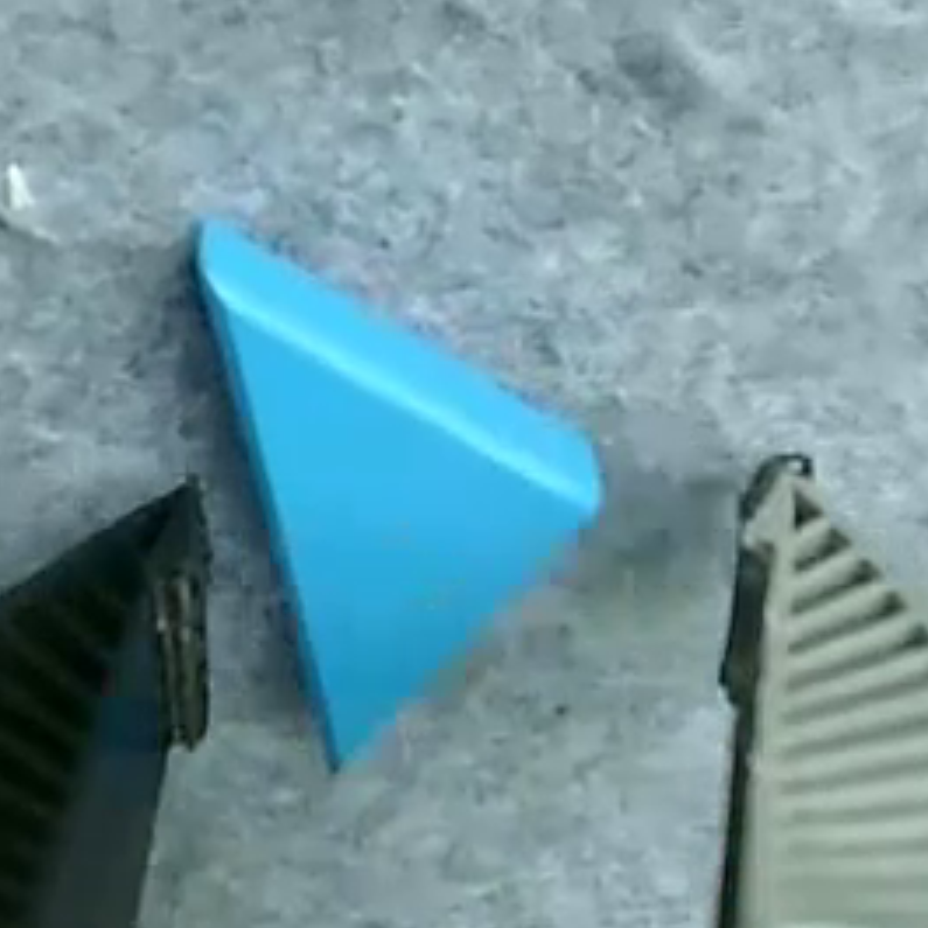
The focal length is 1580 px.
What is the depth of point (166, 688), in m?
0.117
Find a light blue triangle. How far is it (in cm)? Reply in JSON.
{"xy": [383, 485], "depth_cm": 11.4}
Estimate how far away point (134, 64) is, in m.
0.106
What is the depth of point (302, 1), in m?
0.104
